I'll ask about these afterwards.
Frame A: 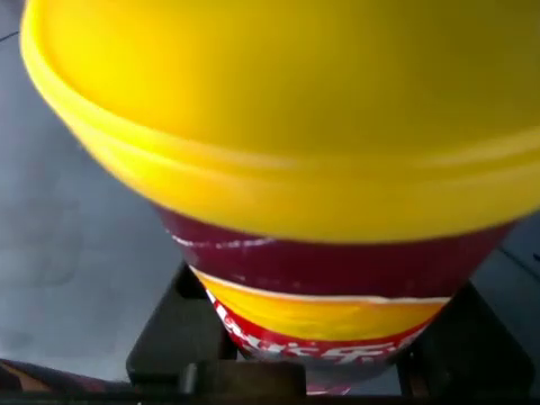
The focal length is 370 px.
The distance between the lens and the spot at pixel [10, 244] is 27 cm.
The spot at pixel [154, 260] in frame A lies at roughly 25 cm from the camera.
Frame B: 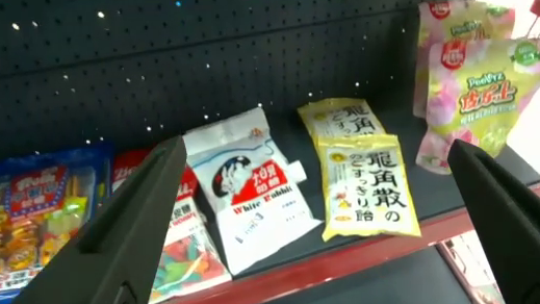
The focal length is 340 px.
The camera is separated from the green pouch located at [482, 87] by 44 cm.
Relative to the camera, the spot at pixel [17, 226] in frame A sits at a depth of 28 cm.
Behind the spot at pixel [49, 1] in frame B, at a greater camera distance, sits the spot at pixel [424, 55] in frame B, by 13 cm.
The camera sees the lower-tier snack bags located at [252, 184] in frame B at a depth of 48 cm.
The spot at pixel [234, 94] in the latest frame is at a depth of 58 cm.
